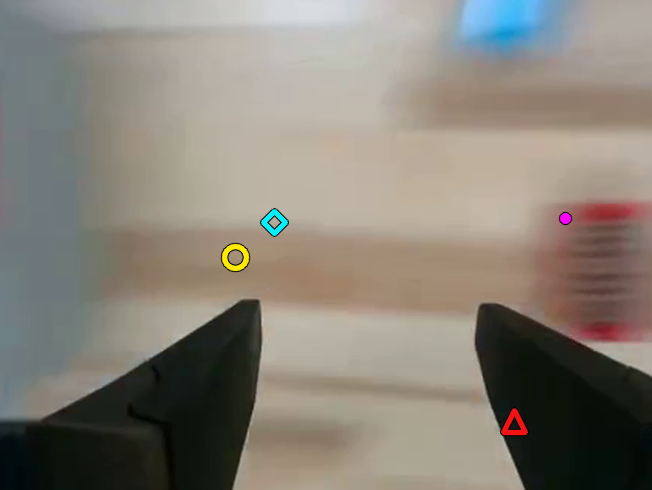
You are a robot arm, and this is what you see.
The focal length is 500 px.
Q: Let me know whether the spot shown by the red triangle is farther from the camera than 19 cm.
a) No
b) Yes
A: a
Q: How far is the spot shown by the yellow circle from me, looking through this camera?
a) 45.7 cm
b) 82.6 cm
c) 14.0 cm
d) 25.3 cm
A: d
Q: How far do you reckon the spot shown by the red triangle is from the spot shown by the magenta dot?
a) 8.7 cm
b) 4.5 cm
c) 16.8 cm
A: c
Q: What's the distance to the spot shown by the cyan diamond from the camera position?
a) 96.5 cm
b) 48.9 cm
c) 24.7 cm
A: c
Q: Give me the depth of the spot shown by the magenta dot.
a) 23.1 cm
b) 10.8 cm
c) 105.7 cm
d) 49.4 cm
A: a
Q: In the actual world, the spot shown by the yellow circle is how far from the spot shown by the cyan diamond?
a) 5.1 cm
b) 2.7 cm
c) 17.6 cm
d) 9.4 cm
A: b
